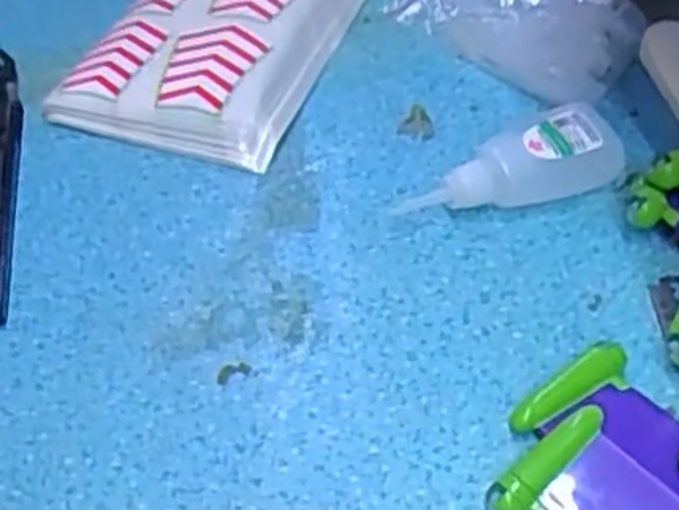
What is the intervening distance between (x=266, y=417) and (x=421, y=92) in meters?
0.167

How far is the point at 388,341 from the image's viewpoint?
34.0cm

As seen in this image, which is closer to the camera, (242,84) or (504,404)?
(504,404)

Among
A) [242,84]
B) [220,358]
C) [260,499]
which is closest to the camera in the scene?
[260,499]

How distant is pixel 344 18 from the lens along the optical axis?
1.482 ft

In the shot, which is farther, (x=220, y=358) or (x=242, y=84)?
(x=242, y=84)

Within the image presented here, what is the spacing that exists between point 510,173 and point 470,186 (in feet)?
0.050

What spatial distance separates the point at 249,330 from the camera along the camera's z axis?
345 mm

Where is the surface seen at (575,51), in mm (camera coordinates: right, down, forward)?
(96, -83, 408)

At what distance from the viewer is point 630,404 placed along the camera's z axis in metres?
0.311

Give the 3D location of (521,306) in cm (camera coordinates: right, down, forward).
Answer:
(6.3, 1.8, 34.6)

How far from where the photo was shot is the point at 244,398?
32.7cm

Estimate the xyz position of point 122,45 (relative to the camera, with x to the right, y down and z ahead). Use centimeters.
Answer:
(-9.6, -9.3, 43.5)

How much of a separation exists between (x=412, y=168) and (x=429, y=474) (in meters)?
0.134

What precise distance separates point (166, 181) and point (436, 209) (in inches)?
4.25

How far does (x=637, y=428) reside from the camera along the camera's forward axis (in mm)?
303

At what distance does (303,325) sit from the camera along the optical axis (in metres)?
0.346

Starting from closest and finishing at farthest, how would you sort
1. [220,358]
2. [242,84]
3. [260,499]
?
[260,499] < [220,358] < [242,84]

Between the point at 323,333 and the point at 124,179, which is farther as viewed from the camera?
the point at 124,179

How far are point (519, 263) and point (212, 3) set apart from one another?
0.181 meters

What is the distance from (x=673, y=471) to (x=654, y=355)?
0.047 meters

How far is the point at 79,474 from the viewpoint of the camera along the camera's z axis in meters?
0.311

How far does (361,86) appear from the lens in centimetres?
42.3
